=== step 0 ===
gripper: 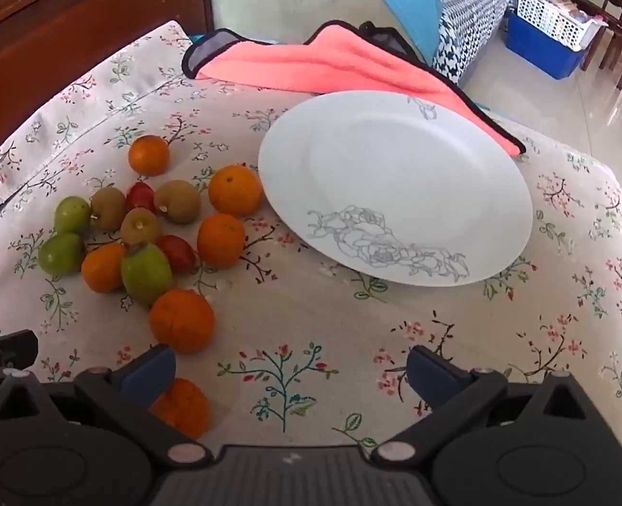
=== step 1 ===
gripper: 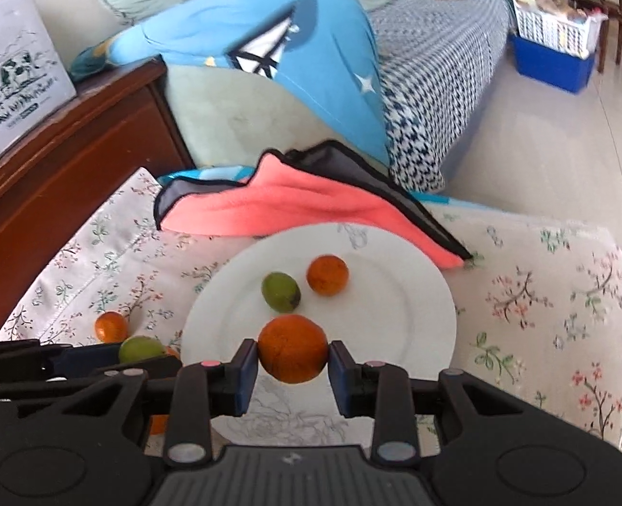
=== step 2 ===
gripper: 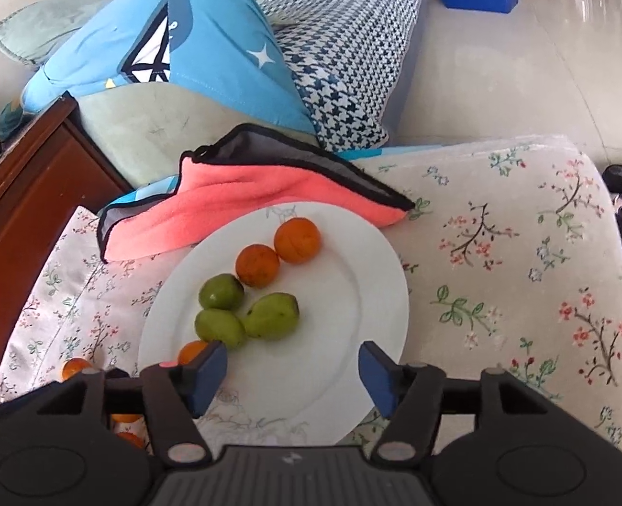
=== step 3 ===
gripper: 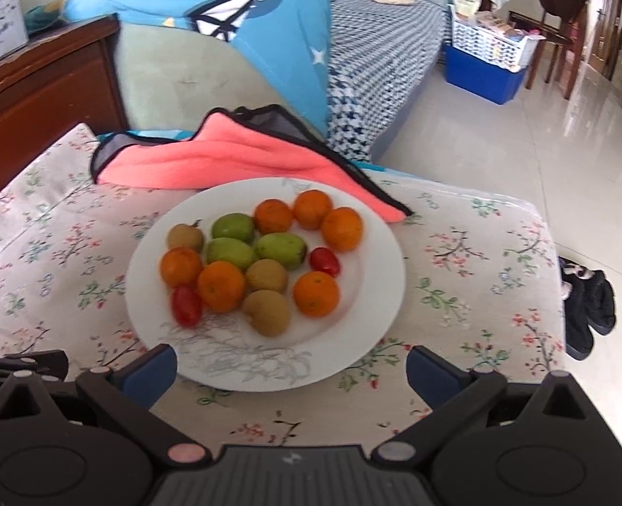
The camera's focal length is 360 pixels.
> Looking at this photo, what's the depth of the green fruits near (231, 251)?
242 mm.
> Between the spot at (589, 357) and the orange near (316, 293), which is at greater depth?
The spot at (589, 357).
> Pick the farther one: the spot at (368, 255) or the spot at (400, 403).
The spot at (368, 255).
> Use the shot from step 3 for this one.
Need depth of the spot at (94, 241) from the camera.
287 mm.
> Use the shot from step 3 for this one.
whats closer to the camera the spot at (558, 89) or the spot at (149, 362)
The spot at (149, 362).
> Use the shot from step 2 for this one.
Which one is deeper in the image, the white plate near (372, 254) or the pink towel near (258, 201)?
The pink towel.
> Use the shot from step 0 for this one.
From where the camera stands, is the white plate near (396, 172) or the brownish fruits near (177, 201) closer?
The brownish fruits.
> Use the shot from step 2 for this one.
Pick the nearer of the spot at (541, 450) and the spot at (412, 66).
The spot at (541, 450).
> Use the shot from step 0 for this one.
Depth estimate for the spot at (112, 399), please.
66 mm.
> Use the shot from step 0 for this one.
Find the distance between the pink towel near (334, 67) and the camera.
315 mm.
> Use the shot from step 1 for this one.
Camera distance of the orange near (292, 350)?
130 mm.
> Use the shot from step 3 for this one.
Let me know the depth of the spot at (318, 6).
307 mm.
